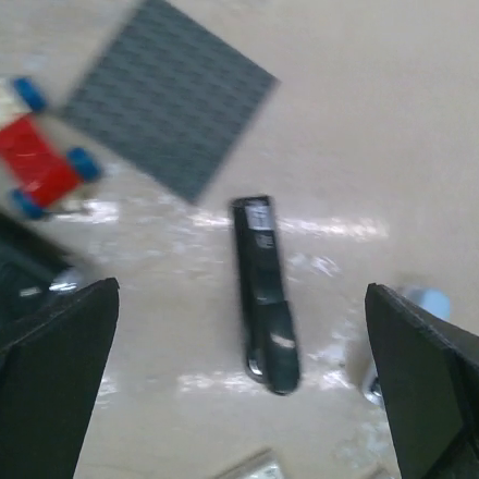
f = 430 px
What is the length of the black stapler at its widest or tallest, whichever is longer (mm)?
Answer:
143 millimeters
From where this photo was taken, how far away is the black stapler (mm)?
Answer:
303 millimeters
